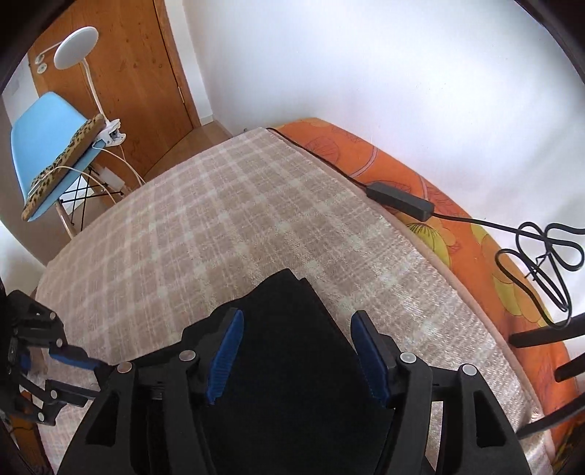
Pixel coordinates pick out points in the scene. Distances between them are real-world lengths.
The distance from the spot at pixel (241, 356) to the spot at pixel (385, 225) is 14.9 centimeters.
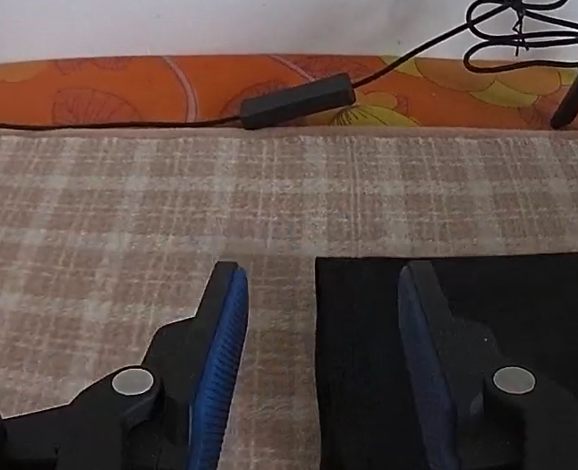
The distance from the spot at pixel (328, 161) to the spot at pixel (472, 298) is 11.3 centimeters.
